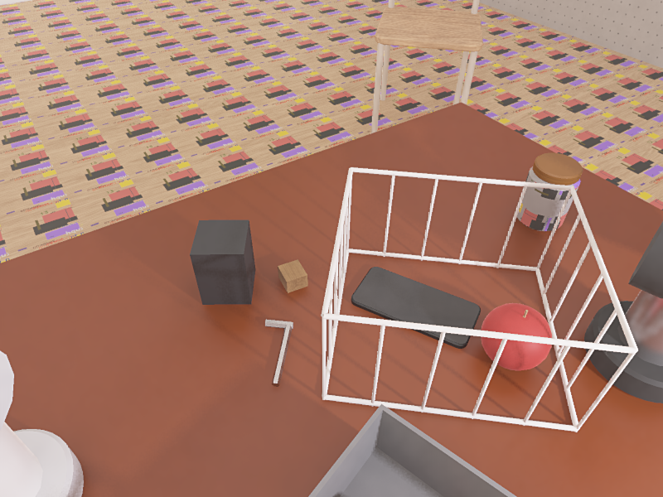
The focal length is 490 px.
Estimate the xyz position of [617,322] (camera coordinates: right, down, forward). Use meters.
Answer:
(0.326, 0.084, 0.557)

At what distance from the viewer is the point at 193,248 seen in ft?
1.847

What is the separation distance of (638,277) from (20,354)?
0.660 metres

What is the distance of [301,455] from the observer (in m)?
0.476

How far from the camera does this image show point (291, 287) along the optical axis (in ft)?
2.056

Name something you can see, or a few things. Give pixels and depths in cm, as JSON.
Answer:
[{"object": "hex key", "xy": [283, 348], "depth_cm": 55.8}, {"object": "block", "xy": [224, 262], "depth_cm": 56.4}, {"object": "phone", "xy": [415, 304], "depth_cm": 60.8}]

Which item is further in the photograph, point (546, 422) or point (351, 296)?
point (351, 296)

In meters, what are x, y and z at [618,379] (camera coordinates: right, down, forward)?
(0.308, 0.141, 0.524)

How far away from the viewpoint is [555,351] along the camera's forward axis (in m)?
0.564

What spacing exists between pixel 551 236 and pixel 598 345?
0.797 feet

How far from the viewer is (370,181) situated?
81.3 cm

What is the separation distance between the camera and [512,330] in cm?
51.1

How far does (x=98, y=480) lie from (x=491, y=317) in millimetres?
424

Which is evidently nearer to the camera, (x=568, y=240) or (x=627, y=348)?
(x=627, y=348)

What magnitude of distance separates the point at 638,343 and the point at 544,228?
23.7 cm

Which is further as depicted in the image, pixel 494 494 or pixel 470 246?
pixel 470 246

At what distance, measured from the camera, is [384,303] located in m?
0.608

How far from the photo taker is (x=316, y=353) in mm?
563
